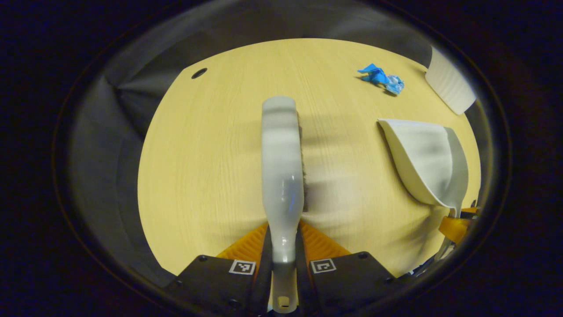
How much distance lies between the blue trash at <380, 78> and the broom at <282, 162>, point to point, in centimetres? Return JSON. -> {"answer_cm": 27.0}
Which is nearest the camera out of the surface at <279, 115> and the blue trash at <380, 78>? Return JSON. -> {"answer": "surface at <279, 115>"}
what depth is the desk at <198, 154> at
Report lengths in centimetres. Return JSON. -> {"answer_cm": 19.8}
